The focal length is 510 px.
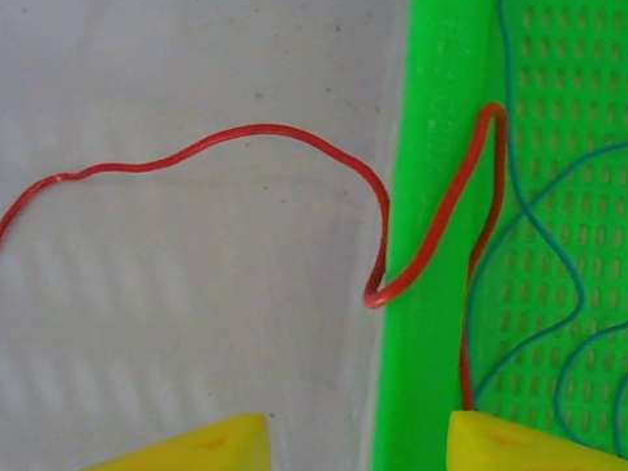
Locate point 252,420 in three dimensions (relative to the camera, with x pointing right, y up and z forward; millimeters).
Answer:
(-10, -31, 87)

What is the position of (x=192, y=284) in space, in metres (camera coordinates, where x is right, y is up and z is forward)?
(-0.047, -0.019, 0.202)

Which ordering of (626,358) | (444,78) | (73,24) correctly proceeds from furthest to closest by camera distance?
(73,24), (626,358), (444,78)

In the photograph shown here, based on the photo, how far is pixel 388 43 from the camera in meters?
0.20

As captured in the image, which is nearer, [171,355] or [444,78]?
[444,78]

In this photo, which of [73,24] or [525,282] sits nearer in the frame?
[525,282]

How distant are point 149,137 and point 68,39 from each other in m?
0.05

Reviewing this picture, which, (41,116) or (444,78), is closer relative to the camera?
(444,78)

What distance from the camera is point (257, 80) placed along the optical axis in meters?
0.20

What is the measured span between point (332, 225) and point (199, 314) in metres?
0.06

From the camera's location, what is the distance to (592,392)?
185mm

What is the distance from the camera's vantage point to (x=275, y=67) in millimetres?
201

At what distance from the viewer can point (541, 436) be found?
76 millimetres

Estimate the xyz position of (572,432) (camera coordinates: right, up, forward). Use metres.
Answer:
(0.098, -0.075, 0.184)

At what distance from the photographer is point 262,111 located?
7.90 inches

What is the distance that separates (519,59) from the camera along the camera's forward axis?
19.0 centimetres

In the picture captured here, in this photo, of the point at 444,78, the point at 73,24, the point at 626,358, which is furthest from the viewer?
the point at 73,24

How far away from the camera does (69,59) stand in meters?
0.21

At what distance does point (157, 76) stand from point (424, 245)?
0.488 ft

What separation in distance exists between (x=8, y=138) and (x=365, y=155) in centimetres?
14.1

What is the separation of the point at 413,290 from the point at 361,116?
11.1 centimetres

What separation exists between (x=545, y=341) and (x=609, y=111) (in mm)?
91

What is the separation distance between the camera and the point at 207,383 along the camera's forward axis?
201 millimetres
